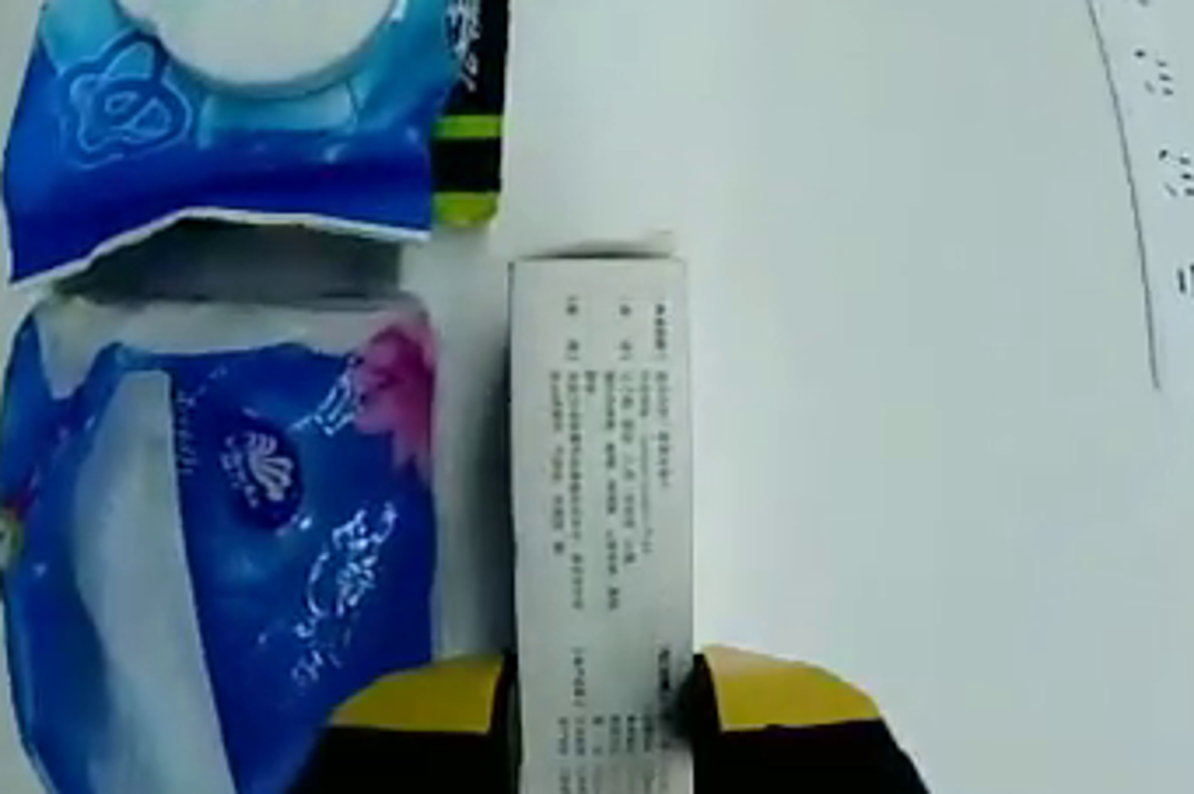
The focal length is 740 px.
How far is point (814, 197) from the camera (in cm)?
18.6
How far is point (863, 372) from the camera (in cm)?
18.3
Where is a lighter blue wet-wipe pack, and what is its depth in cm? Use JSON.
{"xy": [253, 47], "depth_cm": 12.9}
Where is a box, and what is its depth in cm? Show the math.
Location: (604, 397)
Endpoints: (517, 588), (689, 585)
Apparent size = sqrt((689 - 517)^2 + (588 - 585)^2) = 172 px
Physical size ≈ 2.8 cm
Depth = focal length * physical size / apparent size = 740 * 2.8 / 172 = 12.0 cm
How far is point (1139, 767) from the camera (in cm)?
18.5
